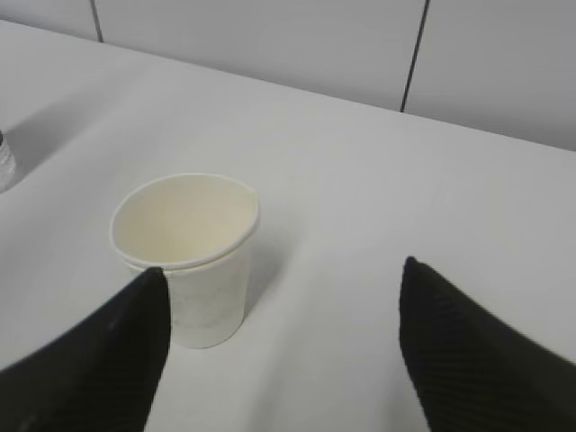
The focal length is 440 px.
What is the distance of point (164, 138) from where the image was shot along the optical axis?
1.441 ft

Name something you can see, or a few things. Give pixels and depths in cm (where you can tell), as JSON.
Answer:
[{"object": "table", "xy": [360, 172], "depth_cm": 41.1}, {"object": "paper cup", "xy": [186, 256]}]

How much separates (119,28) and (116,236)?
0.457 metres

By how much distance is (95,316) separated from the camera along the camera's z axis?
3.57 inches

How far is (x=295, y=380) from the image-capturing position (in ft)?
0.838

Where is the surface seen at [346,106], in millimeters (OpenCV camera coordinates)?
(64, -106, 505)

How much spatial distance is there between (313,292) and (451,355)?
0.216 metres

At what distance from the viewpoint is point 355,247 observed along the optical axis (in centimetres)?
33.7

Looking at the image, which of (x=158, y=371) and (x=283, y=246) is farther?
(x=283, y=246)

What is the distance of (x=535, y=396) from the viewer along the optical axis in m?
0.063

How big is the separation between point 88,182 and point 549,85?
0.463 m

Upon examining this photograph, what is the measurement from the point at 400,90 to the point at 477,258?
24.8cm

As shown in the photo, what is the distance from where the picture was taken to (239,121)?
47.0 centimetres

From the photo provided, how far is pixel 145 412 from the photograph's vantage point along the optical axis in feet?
0.331

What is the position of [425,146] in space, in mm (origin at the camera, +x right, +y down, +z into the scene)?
(138, -54, 451)

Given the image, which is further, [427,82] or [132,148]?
[427,82]

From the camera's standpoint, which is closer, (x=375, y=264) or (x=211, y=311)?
(x=211, y=311)

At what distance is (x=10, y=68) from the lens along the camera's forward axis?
1.755 ft
